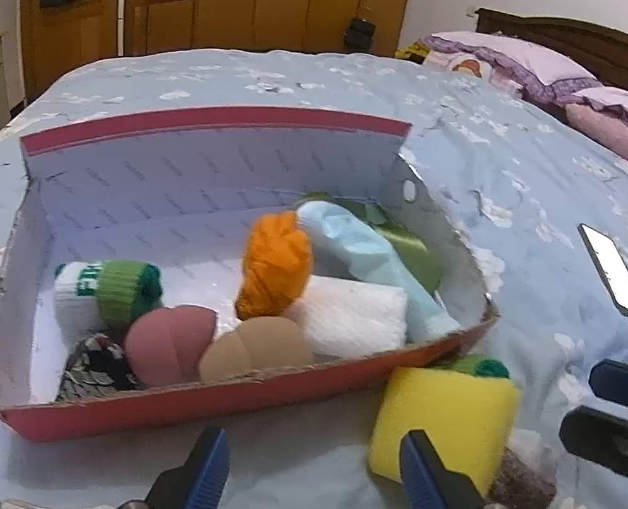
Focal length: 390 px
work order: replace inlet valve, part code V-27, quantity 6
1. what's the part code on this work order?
the part code is V-27.
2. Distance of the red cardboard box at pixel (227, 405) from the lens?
171mm.
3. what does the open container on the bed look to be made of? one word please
cardboard
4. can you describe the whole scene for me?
it's a bedroom with a bed covered in a light blue flowery spread, and pillows piled near the dark headboard. an open box of folded and rolled fabric items is on the bed, with a yellow block just in front of it and a phone off to the right. dark gripper tips poke in at the bottom, and there's brown wood at the back of the room.
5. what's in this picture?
an open box with a red rim sits on a bed, holding a bunch of soft, rolled-up cloth items in different colours.
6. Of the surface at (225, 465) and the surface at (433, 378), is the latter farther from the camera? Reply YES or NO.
YES.
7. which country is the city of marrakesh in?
marrakesh is in morocco.
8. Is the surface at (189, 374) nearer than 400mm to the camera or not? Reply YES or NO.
YES.
